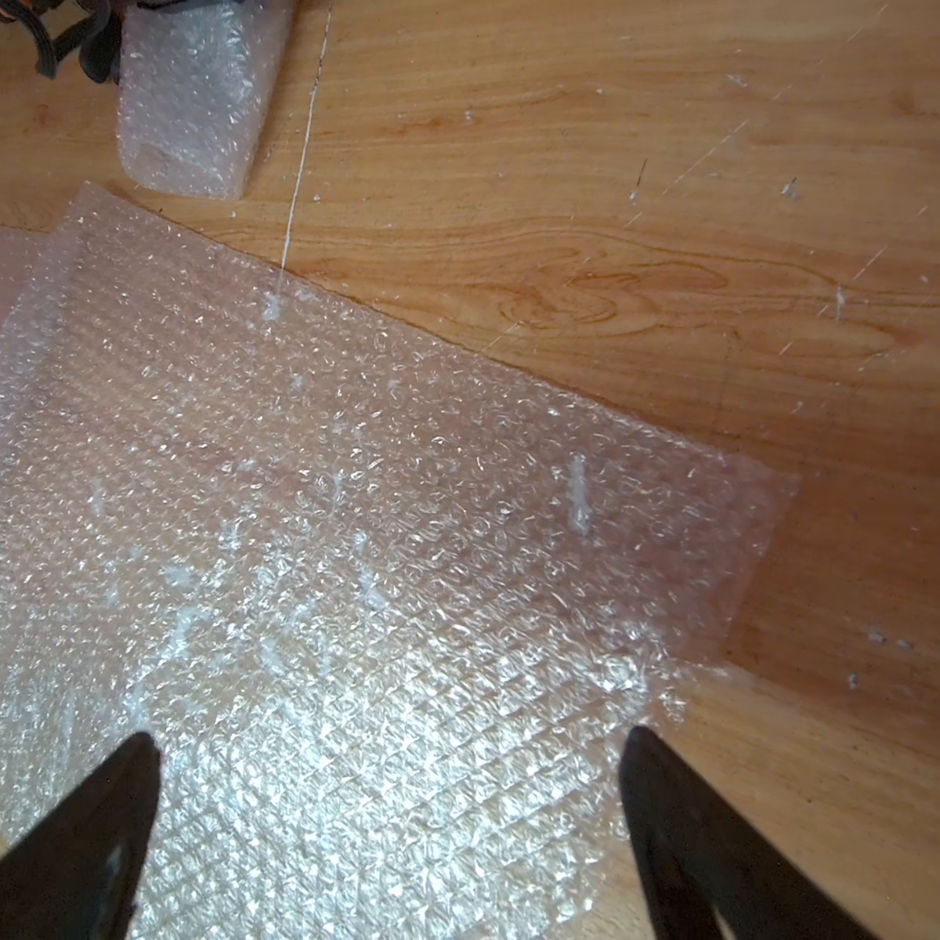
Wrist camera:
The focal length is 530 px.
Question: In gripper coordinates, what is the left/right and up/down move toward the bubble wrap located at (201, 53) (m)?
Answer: 0.101 meters to the left; 0.141 meters up.

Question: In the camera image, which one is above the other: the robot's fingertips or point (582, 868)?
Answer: The robot's fingertips.

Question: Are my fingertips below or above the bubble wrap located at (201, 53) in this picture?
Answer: Below.

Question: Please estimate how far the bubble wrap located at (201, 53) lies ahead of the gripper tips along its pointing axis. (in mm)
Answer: About 266 millimeters.

